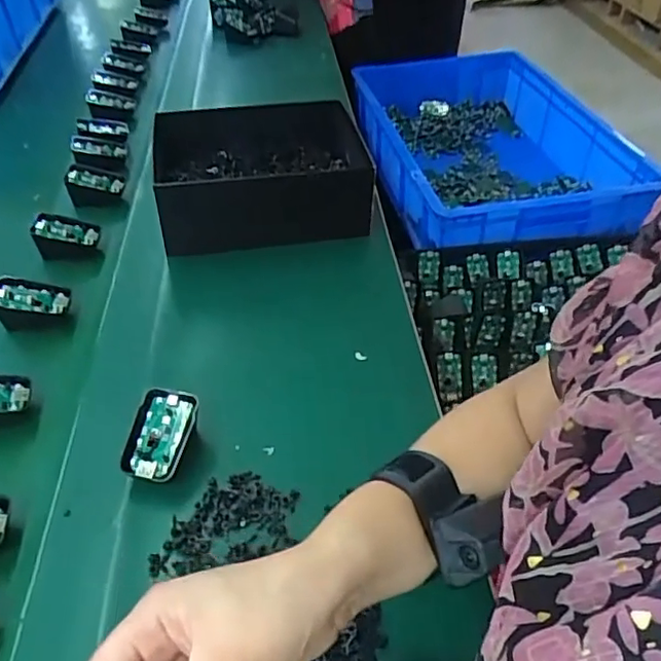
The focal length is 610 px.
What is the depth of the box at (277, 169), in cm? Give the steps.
Endpoints: (153, 185), (374, 169)
Actual span ≈ 26.2 cm
Apparent span = √((374 − 153)² + (185 − 169)²) = 222 px
Distance = focal length × actual span ÷ apparent span = 610 × 26.2 ÷ 222 = 72.0 cm
